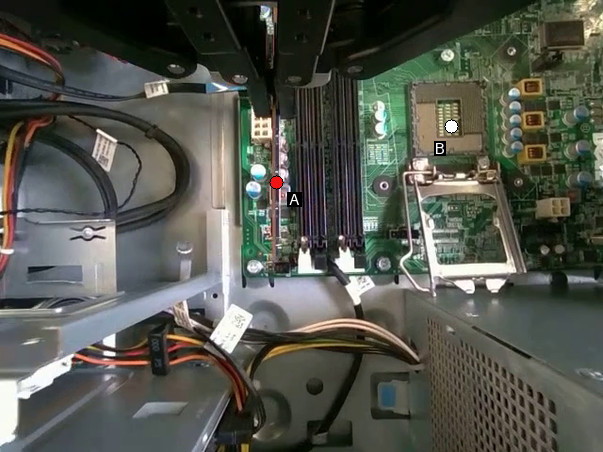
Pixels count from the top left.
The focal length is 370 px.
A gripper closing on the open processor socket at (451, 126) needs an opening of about 0.040 metres.
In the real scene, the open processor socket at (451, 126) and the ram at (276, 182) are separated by 0.103 metres, point to point.
